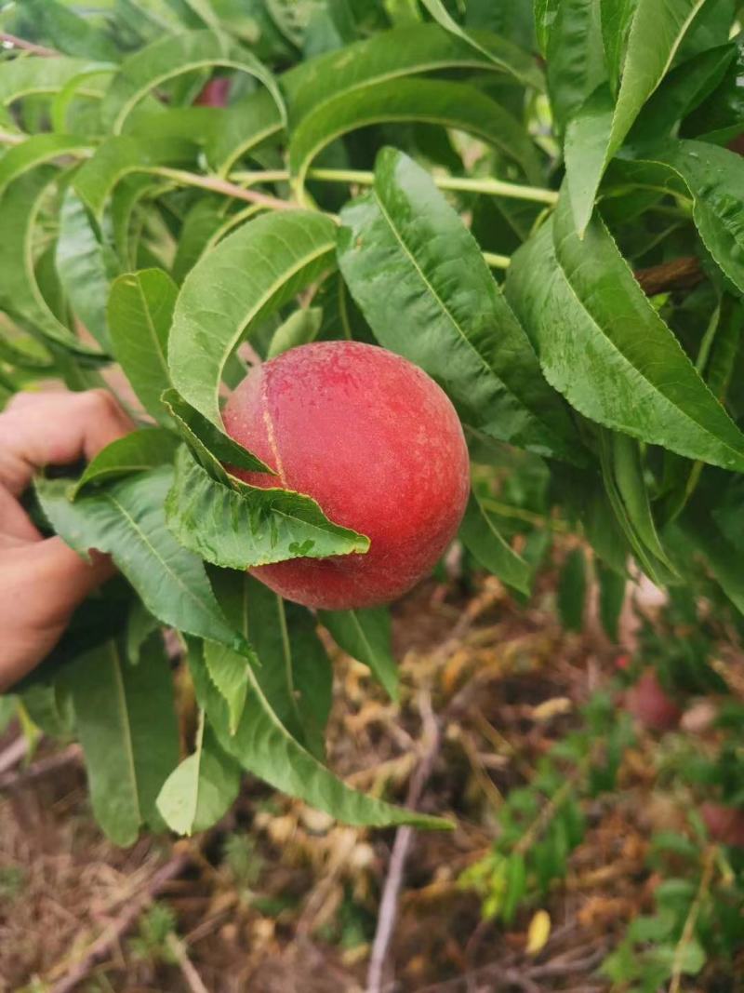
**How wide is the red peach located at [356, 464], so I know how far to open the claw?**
approx. 77 millimeters

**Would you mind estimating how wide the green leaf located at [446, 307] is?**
approx. 38 millimeters

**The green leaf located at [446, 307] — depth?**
approx. 345 millimeters

